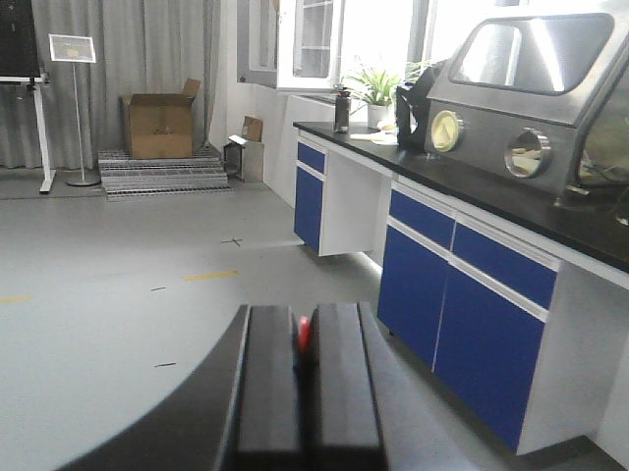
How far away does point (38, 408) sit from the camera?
5.032 ft

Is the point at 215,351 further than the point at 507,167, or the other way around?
the point at 507,167

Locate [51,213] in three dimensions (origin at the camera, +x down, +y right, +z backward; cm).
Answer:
(0.2, -165.5, -322.2)

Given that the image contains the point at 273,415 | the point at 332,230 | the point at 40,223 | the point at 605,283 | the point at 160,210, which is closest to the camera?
the point at 273,415

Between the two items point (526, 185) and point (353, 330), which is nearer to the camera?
point (353, 330)

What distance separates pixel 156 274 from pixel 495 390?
1.68 m

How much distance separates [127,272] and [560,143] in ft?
6.61

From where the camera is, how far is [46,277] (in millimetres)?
2368

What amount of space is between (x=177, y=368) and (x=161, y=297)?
552 mm

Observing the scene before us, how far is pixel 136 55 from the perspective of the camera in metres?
4.27

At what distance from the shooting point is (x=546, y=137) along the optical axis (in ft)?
4.65

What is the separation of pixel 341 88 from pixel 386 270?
0.95 meters

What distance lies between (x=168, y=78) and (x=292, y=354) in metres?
4.66

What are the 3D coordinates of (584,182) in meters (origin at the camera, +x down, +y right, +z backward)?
(-0.088, 0.791, -1.382)

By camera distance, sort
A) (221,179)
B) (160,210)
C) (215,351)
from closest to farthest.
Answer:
(215,351), (160,210), (221,179)

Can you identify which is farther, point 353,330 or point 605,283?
point 605,283

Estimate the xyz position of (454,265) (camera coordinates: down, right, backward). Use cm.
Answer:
(17.1, 49.3, -159.1)

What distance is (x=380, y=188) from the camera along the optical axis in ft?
8.56

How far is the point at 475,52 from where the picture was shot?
176.5 centimetres

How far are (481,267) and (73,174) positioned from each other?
3.67 meters

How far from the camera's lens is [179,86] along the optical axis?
4.47 m

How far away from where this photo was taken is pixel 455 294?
5.252 ft

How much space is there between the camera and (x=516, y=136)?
150.5cm
